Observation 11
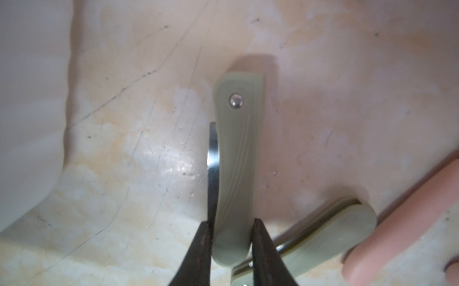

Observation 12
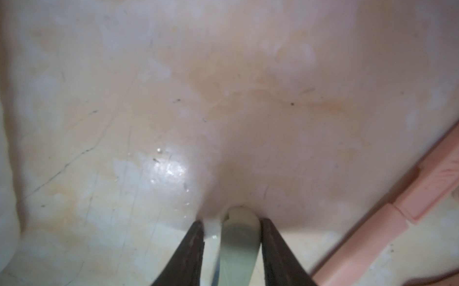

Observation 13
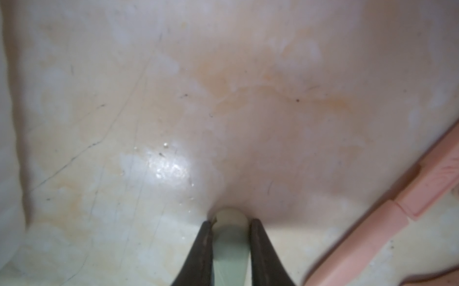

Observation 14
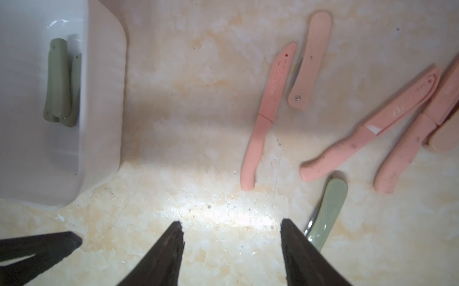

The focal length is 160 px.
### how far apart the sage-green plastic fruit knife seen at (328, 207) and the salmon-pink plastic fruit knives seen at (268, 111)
12.7 cm

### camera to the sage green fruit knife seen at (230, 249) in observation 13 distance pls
8.5 cm

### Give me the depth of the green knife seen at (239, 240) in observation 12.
8.5 cm

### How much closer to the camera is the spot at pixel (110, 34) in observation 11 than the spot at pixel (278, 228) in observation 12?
2.8 cm

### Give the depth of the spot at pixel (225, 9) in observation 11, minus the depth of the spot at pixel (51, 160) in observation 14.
-19.3 cm

